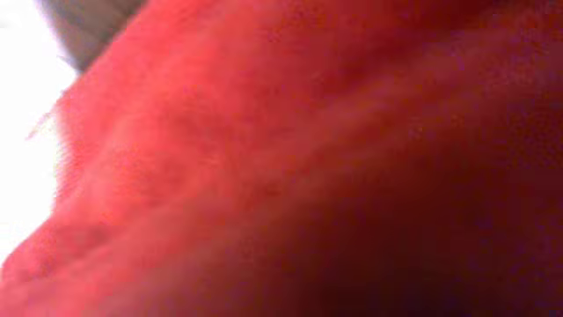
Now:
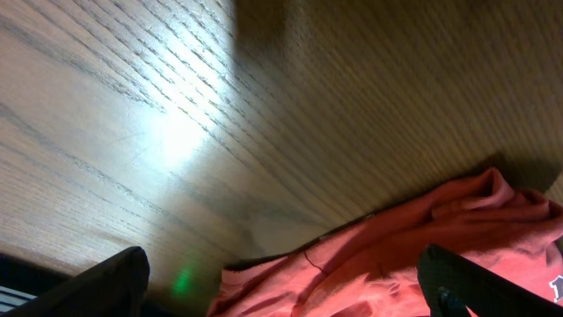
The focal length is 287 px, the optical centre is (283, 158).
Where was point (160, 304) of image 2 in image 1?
out of view
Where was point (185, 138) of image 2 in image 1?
out of view
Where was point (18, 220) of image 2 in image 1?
out of view
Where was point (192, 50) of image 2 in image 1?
out of view
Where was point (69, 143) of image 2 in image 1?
out of view
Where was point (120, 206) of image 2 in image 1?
out of view
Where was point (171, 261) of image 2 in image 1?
out of view
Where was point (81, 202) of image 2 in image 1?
out of view
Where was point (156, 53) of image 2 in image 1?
out of view
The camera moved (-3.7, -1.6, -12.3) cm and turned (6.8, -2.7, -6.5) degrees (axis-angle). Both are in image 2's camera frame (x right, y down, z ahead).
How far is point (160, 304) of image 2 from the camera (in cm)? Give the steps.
In image 1: out of view, so can't triangulate
Depth by eye: about 28.1 cm
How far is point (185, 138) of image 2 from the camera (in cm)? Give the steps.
In image 1: out of view, so can't triangulate
Depth by eye: about 15.9 cm
